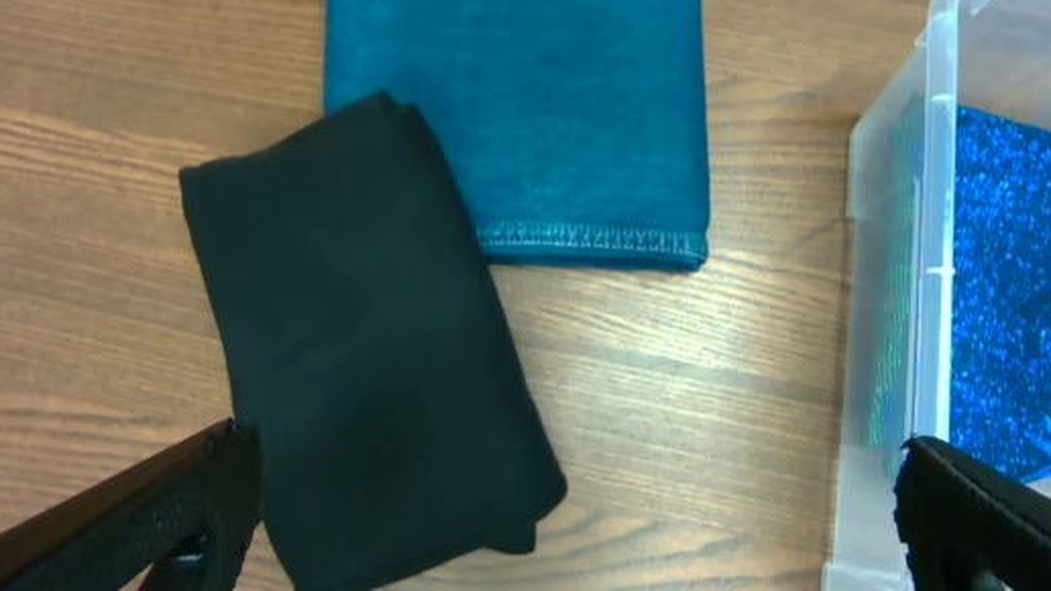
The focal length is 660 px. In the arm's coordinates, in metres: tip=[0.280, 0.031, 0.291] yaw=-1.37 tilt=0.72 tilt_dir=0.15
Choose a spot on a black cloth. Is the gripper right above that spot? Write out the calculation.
Black cloth: at (361, 337)
Spot straight below the gripper: (549, 418)
Offset right in the image ~ -0.096 m
Offset up in the image ~ 0.040 m
Image right, in the arm's axes = (cos(yaw), sin(yaw)) = (cos(-1.37), sin(-1.37)) = (0.199, -0.980)
Image up, in the arm's axes = (-sin(yaw), cos(yaw)) = (0.980, 0.199)
Move = offset right * image right + offset up * image up = -0.096 * (0.199, -0.980) + 0.040 * (0.980, 0.199) = (0.020, 0.102) m
New position = tip + move = (0.280, 0.031) + (0.020, 0.102) = (0.300, 0.133) m
Distance to move = sqrt(0.020**2 + 0.102**2) = 0.104 m
Lined up (within 0.02 m)? 0.104 >= 0.02, so no
